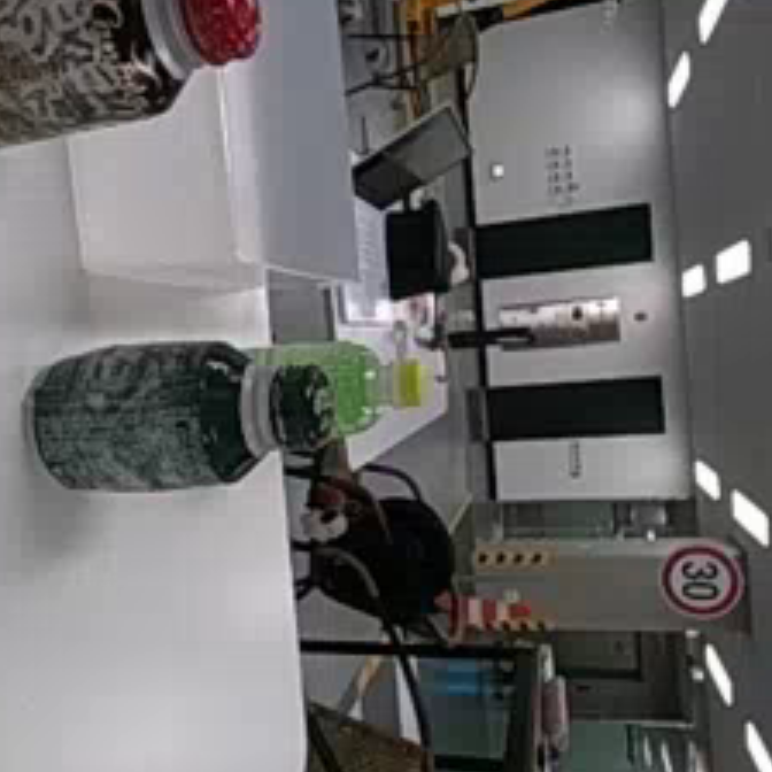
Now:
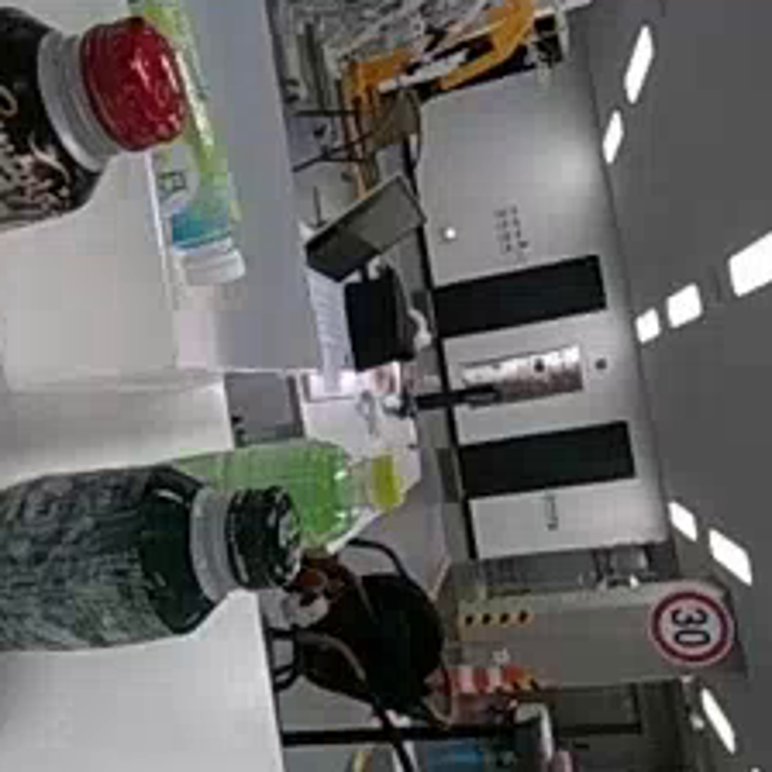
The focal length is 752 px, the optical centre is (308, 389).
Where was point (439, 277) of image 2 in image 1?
[482, 215]
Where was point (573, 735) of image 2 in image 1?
[574, 677]
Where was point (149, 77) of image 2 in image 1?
[234, 0]
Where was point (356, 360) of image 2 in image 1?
[392, 289]
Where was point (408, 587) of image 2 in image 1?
[425, 512]
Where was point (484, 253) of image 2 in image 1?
[531, 193]
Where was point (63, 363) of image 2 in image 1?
[136, 251]
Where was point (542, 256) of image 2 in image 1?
[591, 201]
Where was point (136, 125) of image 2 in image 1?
[219, 42]
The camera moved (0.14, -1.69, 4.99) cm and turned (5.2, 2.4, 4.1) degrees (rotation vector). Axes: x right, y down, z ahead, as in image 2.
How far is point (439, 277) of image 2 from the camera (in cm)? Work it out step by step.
Match in image 1: (482, 215)
Lens distortion: small
Without the rotation = (482, 215) rotated by (-5.2, -2.4, -4.1) degrees = (436, 276)
Shift in x = 436 - 439 = -3 px, too small to triangulate
Depth by eye ≈ 850.0 cm
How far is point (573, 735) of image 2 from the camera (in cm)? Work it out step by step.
Match in image 1: (574, 677)
Lens distortion: small
Without the rotation = (574, 677) rotated by (-5.2, -2.4, -4.1) degrees = (571, 734)
Shift in x = 571 - 573 = -2 px, too small to triangulate
Depth by eye ≈ 877.5 cm
